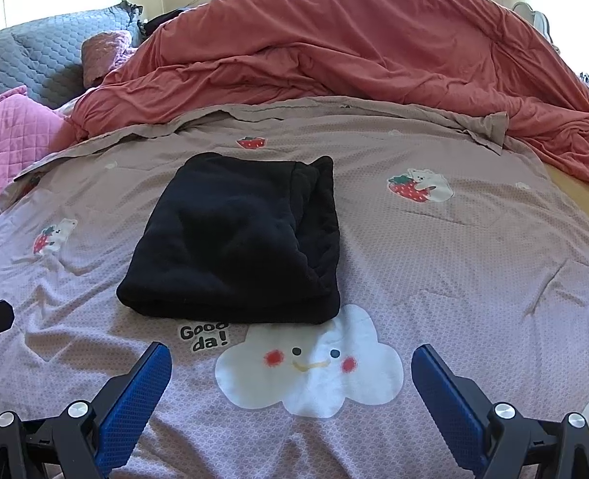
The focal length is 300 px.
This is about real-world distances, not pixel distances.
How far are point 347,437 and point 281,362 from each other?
79mm

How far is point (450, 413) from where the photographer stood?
0.072 meters

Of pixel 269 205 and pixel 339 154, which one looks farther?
pixel 339 154

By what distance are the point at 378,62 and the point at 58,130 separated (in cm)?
92.8

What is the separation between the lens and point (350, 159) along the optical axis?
1.525 ft

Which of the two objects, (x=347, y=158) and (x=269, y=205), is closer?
(x=269, y=205)

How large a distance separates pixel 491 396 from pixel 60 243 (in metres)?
0.572

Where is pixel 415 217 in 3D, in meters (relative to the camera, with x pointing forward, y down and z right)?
(0.348, -0.029, 0.149)

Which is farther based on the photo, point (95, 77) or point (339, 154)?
point (95, 77)

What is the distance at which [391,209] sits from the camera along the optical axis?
0.363m

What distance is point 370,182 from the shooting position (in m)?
0.414

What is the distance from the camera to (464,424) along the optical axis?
63mm

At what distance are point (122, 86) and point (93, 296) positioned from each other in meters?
0.652

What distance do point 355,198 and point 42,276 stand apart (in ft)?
1.494

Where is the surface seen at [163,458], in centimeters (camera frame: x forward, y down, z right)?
(15.5, 15.4, -9.4)

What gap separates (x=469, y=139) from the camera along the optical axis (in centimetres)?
55.2

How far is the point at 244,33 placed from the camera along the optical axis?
599 mm

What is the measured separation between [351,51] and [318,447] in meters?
0.773

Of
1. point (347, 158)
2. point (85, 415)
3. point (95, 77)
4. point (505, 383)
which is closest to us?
point (85, 415)

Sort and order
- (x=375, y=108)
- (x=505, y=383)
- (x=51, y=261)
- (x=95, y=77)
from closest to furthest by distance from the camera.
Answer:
(x=505, y=383) < (x=51, y=261) < (x=375, y=108) < (x=95, y=77)

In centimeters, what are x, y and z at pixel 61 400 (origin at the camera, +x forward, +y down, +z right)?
(17.7, 13.9, -21.1)

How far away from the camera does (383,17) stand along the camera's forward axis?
58.4 cm

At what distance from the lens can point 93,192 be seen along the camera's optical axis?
46.5 cm
